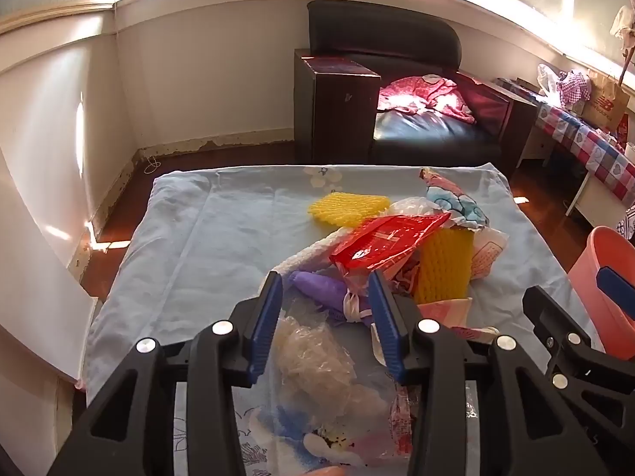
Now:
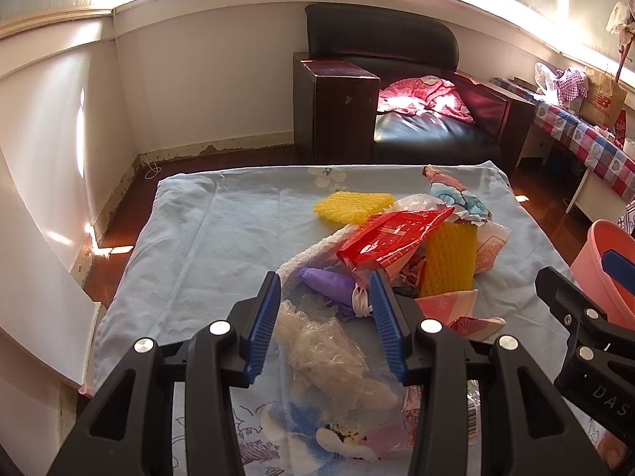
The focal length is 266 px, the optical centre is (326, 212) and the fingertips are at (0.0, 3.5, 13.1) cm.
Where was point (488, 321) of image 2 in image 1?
[481, 331]
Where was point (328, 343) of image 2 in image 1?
[317, 350]
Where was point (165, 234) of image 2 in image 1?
[159, 233]
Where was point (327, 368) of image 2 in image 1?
[315, 374]
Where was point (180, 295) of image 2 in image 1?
[172, 295]
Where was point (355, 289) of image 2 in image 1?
[346, 294]
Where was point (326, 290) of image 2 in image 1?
[317, 294]
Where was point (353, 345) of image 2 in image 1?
[342, 352]
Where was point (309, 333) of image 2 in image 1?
[298, 339]
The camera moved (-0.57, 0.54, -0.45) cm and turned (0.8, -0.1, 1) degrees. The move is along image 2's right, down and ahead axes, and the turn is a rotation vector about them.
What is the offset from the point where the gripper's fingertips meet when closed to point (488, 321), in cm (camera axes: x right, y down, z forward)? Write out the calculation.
Match in image 1: (481, 331)
Lens distortion: too large to triangulate
Depth ≈ 15.2 cm
Right of the camera ≈ 11.6 cm
Down from the camera ≈ 7.8 cm
Offset = (right, down, depth) - fingertips = (11.6, 7.8, 15.2) - (0.0, 3.5, 13.1) = (11.6, 4.3, 2.1) cm
Between the fingers? no
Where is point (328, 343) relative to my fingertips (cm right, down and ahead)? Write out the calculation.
Match in image 1: (317, 350)
Lens distortion: too large to triangulate
Depth ≈ 15.3 cm
Right of the camera ≈ 0.1 cm
Down from the camera ≈ 8.3 cm
Offset = (right, down, depth) - fingertips = (0.1, 8.3, 15.3) - (0.0, 3.5, 13.1) = (0.1, 4.8, 2.2) cm
Between the fingers? no
